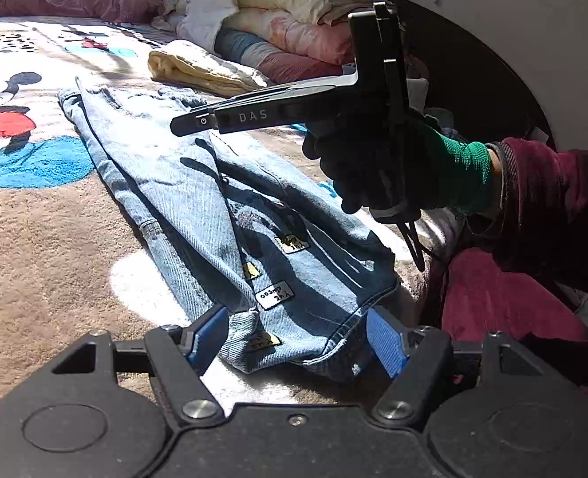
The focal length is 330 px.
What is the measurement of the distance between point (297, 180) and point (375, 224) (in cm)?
12.3

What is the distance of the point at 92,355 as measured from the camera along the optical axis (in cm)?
7.7

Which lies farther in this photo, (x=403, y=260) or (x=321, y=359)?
(x=403, y=260)

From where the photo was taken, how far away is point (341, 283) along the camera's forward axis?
271mm

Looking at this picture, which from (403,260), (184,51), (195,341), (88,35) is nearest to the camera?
(195,341)

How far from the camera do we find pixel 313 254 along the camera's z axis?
0.283 meters

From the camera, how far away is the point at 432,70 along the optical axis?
108.2cm

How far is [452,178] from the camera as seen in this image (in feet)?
0.763

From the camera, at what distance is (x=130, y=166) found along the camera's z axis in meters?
0.233

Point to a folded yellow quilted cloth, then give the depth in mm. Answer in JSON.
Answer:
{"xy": [204, 68], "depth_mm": 557}

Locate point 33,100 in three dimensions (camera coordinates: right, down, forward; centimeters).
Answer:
(-31.0, -16.2, 27.5)

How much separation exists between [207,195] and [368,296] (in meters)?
0.154

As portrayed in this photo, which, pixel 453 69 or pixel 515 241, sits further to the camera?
pixel 453 69

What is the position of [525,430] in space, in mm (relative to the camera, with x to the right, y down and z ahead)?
(44, 37, 44)

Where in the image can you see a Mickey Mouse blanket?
(9, 198)

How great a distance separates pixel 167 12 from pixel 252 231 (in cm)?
139.9

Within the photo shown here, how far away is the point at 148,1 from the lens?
3.467 feet

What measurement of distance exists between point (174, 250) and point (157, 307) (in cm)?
4.2

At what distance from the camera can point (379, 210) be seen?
254mm
